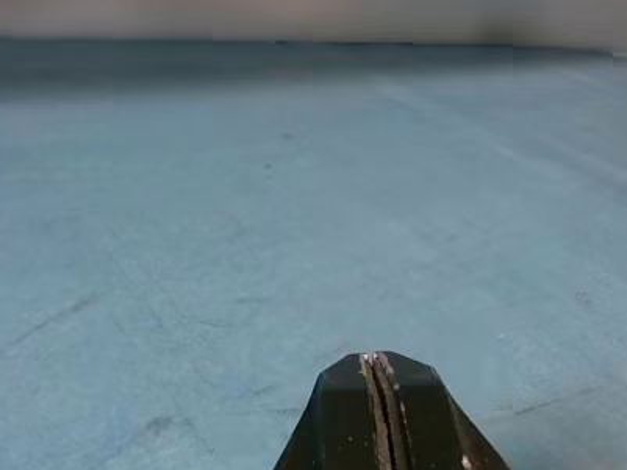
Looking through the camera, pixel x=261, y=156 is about 36.1 centimetres away.
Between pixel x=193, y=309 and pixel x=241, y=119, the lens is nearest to pixel x=193, y=309.
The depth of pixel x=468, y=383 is 22.7 centimetres.
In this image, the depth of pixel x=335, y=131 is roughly 41.3 centimetres.
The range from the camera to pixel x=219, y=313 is 23.5 centimetres.
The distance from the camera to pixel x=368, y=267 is 28.1 centimetres.
